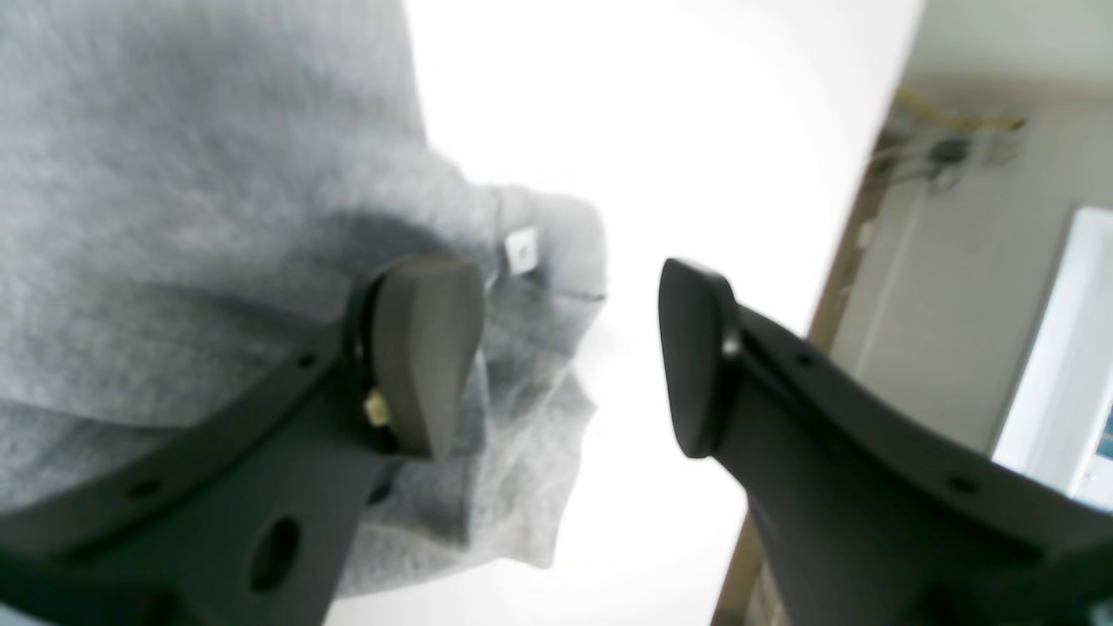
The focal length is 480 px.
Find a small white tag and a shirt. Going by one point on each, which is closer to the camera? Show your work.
Small white tag: at (522, 248), depth ≈ 18.0 cm
Shirt: at (173, 173), depth ≈ 13.4 cm
Comparison: 13.4 < 18.0
Closer to the camera: shirt
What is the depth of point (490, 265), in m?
0.176
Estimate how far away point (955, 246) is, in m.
1.369
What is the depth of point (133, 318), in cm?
13.6
